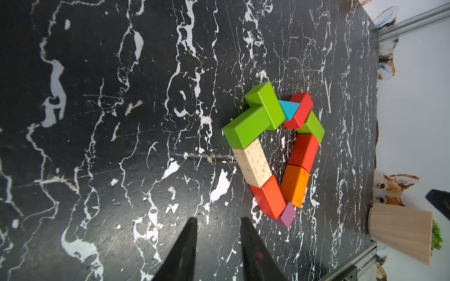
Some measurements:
Question: Determine the left-right offset of the purple cube from the fingertips.
Answer: 0.104 metres right to line up with the purple cube.

Question: Would a 0.25 metres advance of the TCP along its approach vector fall short of the teal triangle? Return a boolean.
Answer: False

Question: How far forward, along the gripper's axis, is the purple cube from the tips of the jaws?
Answer: Still 0.105 metres.

Question: Would you say the green bar is less than 0.29 metres from the gripper's fingertips? Return a boolean.
Answer: True

